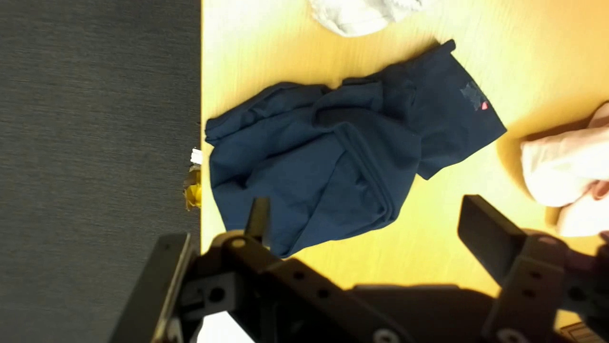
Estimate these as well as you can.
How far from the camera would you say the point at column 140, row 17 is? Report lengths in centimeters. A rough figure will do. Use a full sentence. The estimated depth of the point at column 140, row 17 from the camera is 114 centimeters.
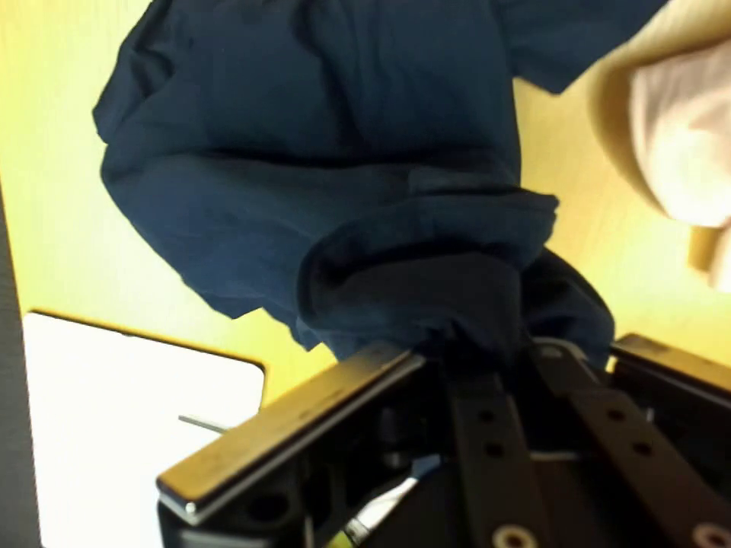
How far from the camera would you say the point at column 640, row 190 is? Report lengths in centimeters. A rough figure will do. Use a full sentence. The estimated depth of the point at column 640, row 190 from the camera is 36 centimeters.
